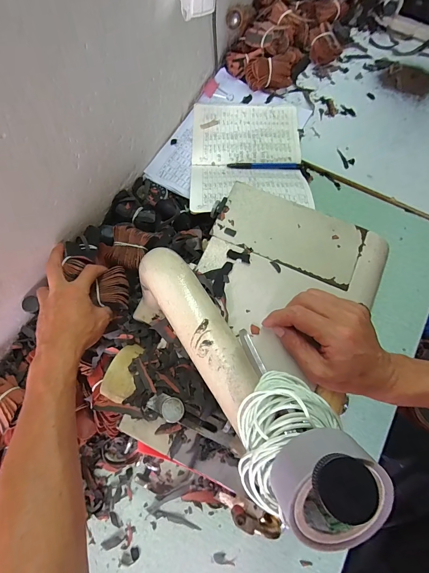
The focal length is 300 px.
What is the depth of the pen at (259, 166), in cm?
57.8
